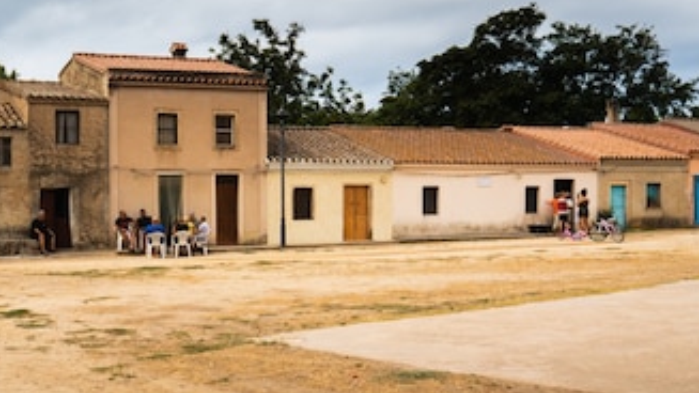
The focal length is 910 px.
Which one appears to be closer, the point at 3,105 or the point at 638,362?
the point at 638,362

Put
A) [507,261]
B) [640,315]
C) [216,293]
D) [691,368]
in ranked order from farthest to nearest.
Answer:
[507,261] > [216,293] > [640,315] > [691,368]

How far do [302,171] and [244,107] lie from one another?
3.03 m

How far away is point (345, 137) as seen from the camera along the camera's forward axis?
35.2m

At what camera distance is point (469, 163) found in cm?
3512

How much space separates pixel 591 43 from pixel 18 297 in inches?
2007

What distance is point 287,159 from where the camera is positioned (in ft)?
103

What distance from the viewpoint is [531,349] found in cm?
946

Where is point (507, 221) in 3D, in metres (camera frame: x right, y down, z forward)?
(6.04, 0.95, 35.98)

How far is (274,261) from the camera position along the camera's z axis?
78.1 feet

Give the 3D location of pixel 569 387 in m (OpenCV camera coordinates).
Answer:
(1.80, 1.58, 7.74)

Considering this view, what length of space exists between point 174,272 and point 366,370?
42.1ft

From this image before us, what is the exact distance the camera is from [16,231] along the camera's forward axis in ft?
87.8

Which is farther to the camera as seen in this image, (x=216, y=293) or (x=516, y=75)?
(x=516, y=75)

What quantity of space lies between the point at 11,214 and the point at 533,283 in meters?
16.7

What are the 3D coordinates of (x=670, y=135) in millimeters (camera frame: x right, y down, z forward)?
(14537, -2795, 43357)

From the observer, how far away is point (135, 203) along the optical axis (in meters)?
28.7

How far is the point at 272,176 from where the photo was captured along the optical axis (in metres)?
31.1

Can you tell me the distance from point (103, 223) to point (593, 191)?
20.1m

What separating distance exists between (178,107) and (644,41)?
136ft

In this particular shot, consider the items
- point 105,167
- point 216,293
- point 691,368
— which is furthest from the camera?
point 105,167

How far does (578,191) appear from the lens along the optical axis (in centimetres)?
3757

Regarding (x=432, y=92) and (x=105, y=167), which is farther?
(x=432, y=92)
